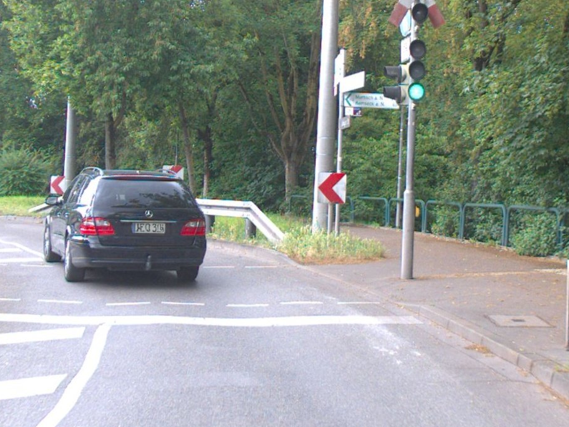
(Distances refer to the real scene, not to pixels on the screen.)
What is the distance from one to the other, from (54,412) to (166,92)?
22948mm

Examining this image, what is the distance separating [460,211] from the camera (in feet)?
80.5

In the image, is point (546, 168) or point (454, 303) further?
point (546, 168)

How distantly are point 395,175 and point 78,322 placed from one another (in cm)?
2574

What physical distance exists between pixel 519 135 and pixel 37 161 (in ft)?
111

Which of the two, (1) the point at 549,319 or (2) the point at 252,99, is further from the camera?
(2) the point at 252,99

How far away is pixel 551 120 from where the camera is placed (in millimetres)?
17085

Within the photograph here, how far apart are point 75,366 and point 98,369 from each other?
31cm

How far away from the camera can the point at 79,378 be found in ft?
25.2

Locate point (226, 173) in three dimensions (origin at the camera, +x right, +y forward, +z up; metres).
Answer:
(-2.63, 45.97, 1.74)

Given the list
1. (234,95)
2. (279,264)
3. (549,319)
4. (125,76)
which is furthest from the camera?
(234,95)

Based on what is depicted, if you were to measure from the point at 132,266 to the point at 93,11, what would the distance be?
51.5ft

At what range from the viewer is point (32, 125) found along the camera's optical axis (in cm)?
5754

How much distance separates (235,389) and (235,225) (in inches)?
605

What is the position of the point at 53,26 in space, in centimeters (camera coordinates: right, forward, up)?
(-694, 3047, 537)

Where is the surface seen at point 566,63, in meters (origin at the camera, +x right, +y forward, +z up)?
(4.72, 16.64, 2.40)

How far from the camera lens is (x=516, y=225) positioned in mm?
22061

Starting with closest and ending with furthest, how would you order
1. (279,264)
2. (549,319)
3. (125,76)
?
(549,319)
(279,264)
(125,76)

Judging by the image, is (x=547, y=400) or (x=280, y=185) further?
(x=280, y=185)

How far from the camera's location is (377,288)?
1327 cm

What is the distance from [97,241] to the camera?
1254cm

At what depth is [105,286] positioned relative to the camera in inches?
526

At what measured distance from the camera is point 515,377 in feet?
25.6
